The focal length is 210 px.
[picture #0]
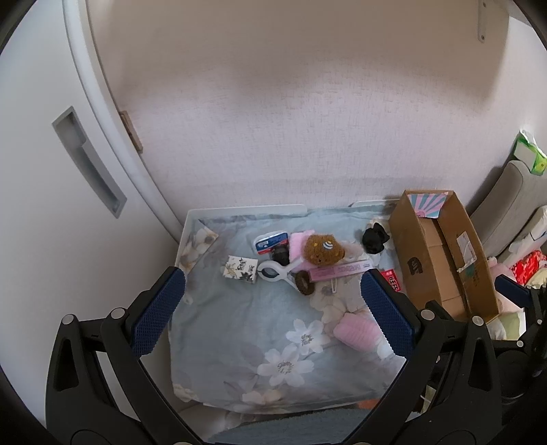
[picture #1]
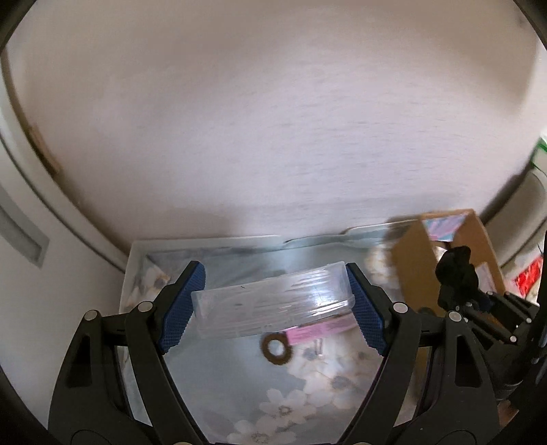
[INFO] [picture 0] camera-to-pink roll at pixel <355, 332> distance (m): 0.33
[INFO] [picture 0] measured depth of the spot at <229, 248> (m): 0.46
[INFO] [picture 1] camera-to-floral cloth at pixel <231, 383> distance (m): 0.25
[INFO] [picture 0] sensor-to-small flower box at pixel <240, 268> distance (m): 0.43
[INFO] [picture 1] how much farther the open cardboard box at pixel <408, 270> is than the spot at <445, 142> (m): 0.08
